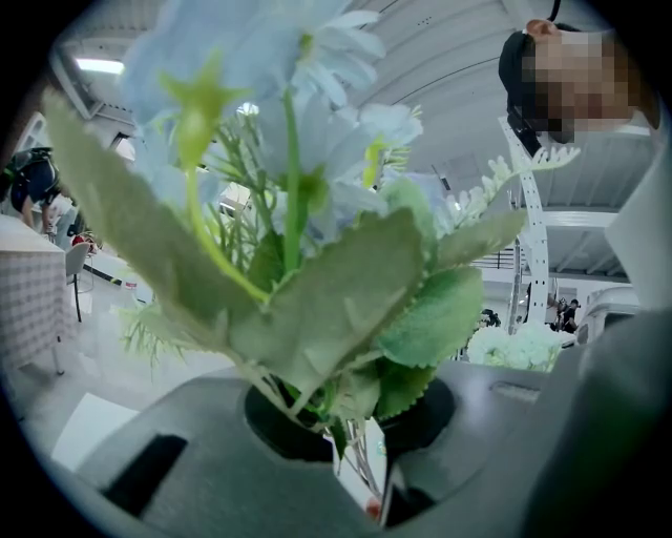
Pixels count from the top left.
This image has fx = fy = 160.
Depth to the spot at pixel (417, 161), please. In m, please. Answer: 1.57m
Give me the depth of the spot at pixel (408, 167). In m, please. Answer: 1.68m
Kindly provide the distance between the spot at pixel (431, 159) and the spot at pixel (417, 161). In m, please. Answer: 0.17m
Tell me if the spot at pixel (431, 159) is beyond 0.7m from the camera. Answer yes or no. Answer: yes
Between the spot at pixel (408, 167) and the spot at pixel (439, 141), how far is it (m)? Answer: 0.48m
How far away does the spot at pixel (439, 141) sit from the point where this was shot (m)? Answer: 1.28m
